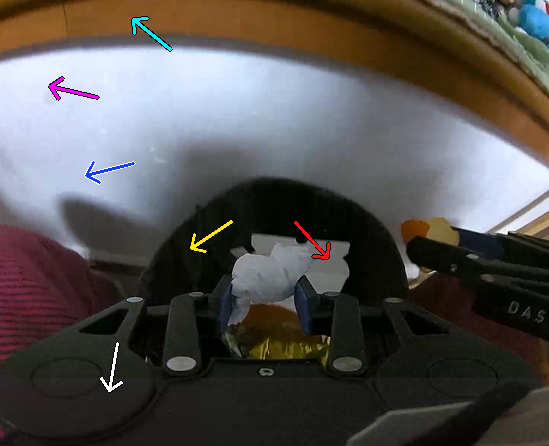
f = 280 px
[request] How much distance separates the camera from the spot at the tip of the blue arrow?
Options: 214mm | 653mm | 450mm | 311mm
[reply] 311mm
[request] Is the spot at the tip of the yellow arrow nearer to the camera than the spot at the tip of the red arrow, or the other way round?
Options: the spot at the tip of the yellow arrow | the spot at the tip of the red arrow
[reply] the spot at the tip of the yellow arrow
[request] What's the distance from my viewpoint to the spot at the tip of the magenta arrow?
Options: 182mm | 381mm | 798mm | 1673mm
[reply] 182mm
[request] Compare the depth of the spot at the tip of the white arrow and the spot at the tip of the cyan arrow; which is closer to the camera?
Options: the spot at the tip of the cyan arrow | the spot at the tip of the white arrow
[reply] the spot at the tip of the white arrow
